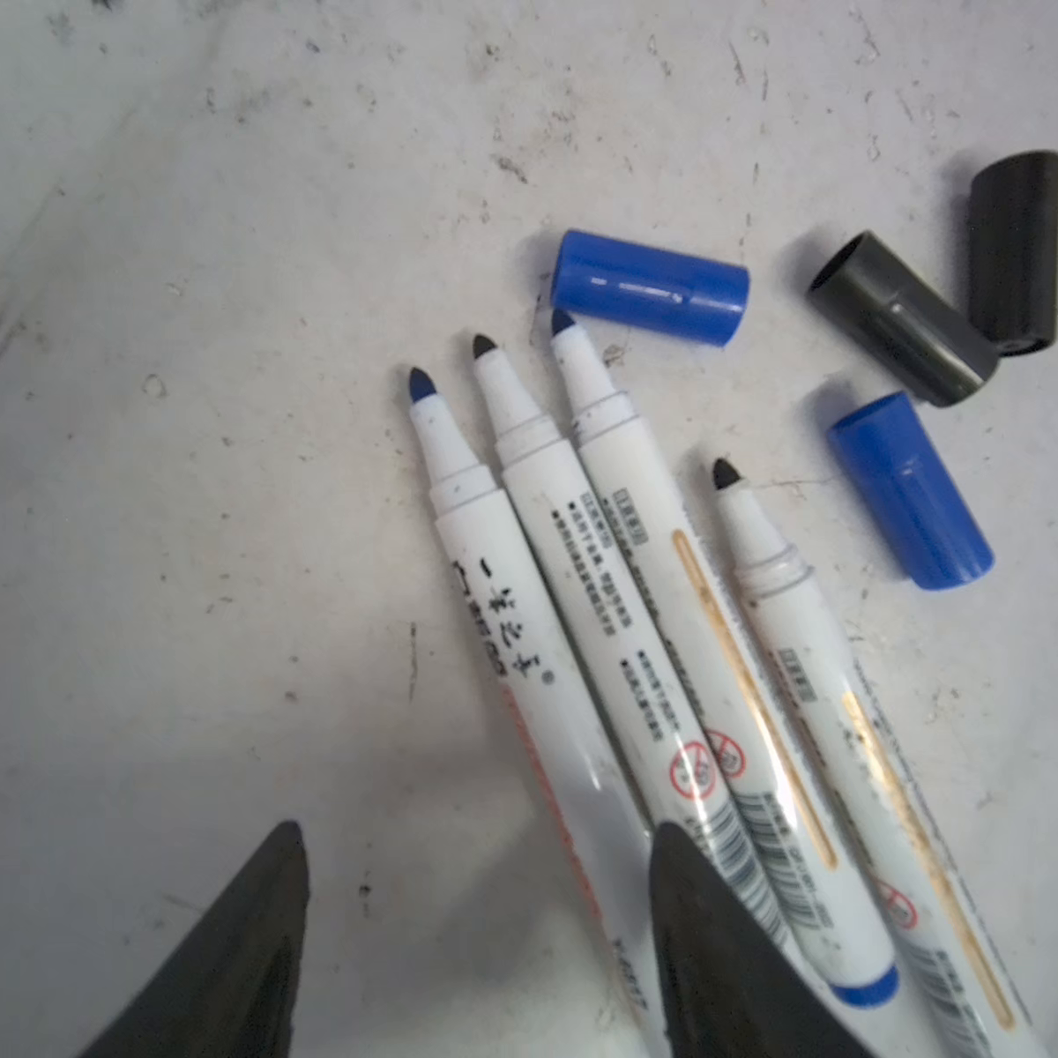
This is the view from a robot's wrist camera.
Input: Before I do anything, I need to know how wide the white marker pen @ (831, 912) is.
Output: 1.3 cm
Input: What length does the blue cap @ (650, 288) have?
Output: 3.5 cm
Input: Where along the depth axis is the blue cap @ (650, 288), counting from the camera?
Output: 10.7 cm
